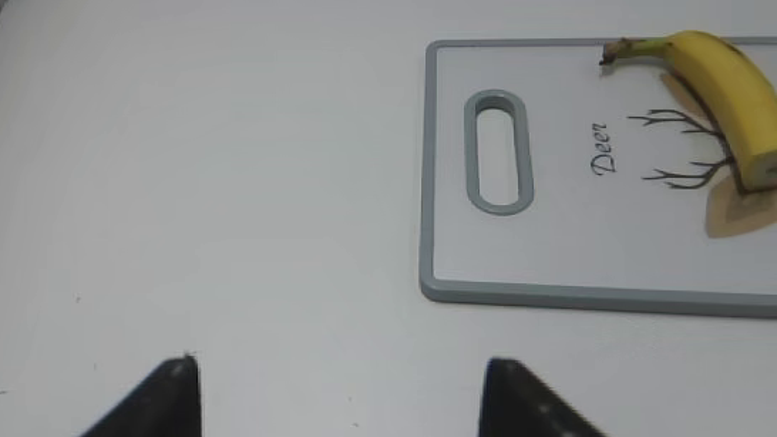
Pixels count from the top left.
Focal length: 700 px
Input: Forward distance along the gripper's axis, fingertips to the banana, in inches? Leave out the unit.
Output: 13.2
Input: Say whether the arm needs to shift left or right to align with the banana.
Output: right
